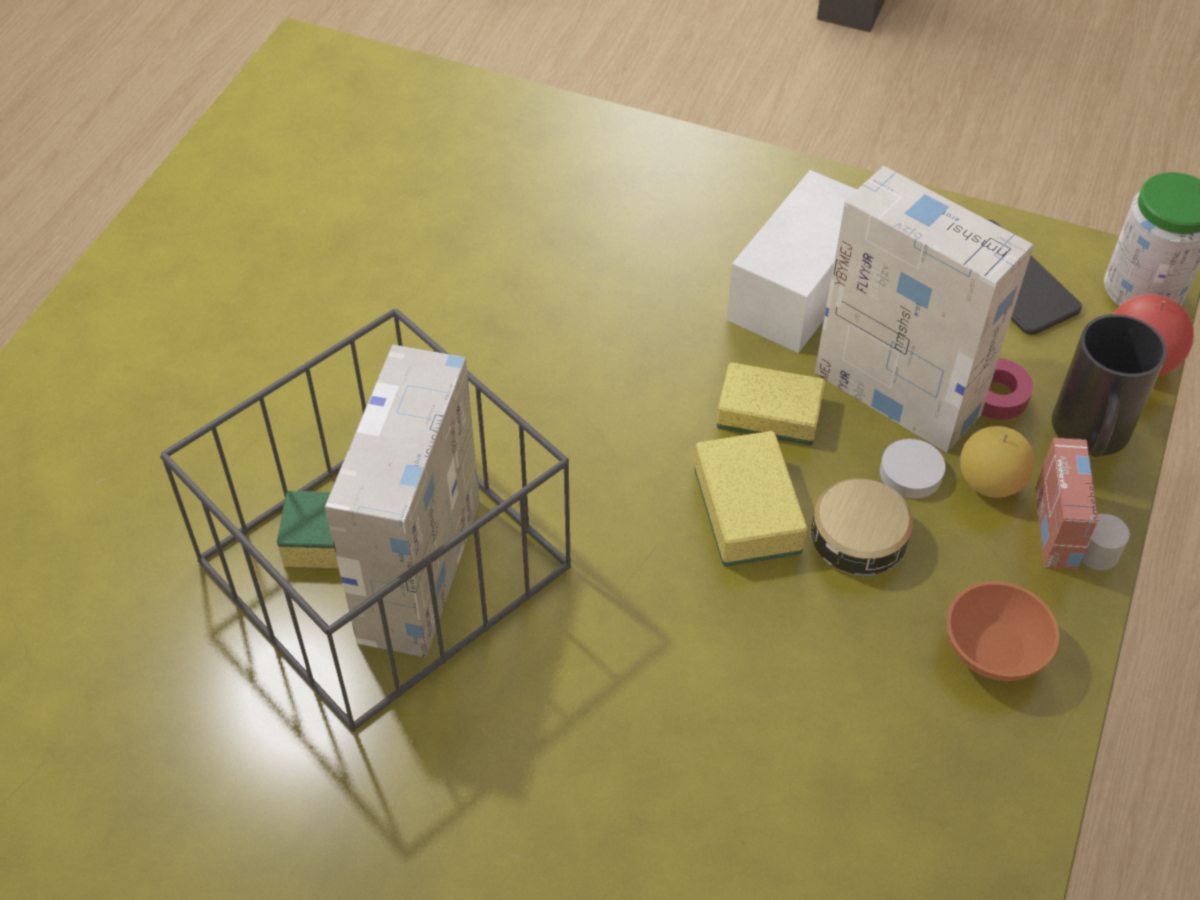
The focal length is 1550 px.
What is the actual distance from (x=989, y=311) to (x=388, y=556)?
1.742ft

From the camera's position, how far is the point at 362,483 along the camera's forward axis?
116.1 centimetres

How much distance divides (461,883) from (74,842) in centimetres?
30.1

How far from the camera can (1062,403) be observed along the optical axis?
1.419 m

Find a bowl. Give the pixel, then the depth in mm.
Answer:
(1002, 630), 1307 mm

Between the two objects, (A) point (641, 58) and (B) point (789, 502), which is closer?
(B) point (789, 502)

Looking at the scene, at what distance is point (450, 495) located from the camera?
1273mm

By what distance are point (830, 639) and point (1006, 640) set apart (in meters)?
0.147

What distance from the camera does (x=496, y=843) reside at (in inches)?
46.95

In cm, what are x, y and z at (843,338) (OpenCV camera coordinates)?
(22.4, -10.2, 142.6)

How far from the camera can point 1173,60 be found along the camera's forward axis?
112.89 inches

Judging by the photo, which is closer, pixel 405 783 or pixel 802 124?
pixel 405 783

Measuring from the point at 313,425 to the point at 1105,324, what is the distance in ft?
2.388

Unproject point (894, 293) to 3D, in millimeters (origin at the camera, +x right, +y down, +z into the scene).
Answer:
(255, -135, 1342)

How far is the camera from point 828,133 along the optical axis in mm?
2738

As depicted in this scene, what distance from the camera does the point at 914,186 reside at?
4.342 ft

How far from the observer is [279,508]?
1.380 metres

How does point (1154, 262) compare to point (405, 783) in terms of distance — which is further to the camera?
point (1154, 262)
